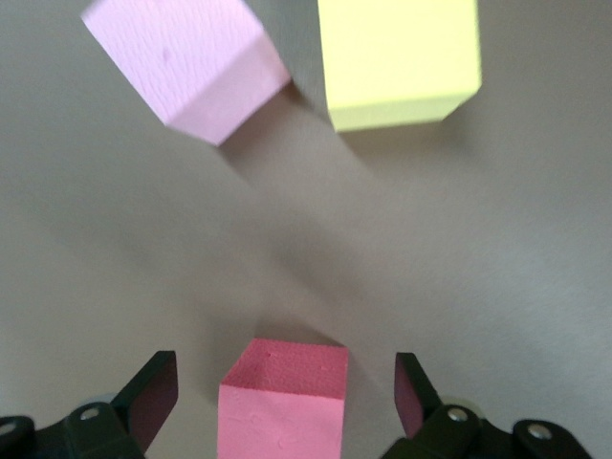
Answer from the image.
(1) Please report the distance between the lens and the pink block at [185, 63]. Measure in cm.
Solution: 15.8 centimeters, roughly.
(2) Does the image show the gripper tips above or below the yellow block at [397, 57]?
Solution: The gripper tips appear below the yellow block at [397, 57] in the image.
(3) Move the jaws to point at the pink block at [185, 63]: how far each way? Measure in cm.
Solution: 4.2 centimeters to the left and 13.5 centimeters up, then it's aligned.
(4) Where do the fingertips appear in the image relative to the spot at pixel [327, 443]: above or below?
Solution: The fingertips appear above the spot at pixel [327, 443] in the image.
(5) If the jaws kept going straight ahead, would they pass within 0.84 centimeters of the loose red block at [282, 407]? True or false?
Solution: false
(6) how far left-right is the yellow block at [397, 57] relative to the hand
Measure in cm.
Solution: Roughly 4.5 centimeters to the right for the yellow block at [397, 57].
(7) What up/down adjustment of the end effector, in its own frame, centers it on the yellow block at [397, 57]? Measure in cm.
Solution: Just 13.2 centimeters up.
